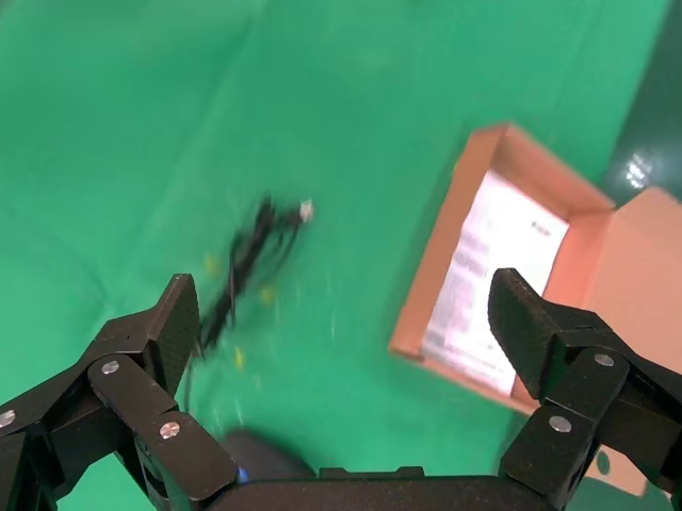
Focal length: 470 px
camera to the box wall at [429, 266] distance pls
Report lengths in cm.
Roughly 48 cm.
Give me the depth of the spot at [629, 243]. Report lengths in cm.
Roughly 56 cm from the viewpoint.
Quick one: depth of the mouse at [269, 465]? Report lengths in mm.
That's 382 mm.
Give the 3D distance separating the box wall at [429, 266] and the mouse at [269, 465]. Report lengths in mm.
About 243 mm.
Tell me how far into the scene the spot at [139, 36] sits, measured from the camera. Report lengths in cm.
That's 36 cm.
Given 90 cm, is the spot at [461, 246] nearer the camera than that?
Yes.
